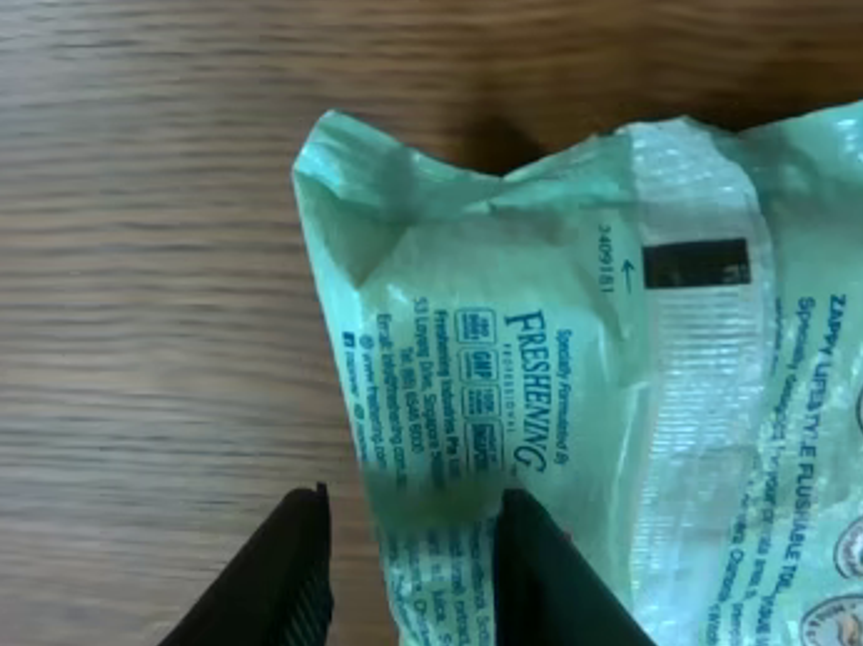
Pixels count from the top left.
What's the sideways correction so the jaws line up with the green packet at pixel (664, 323), in metres?
Right by 0.027 metres.
Seen from my wrist camera, is the green packet at pixel (664, 323) above or below my line, and how far, in metres?
Up by 0.027 metres.
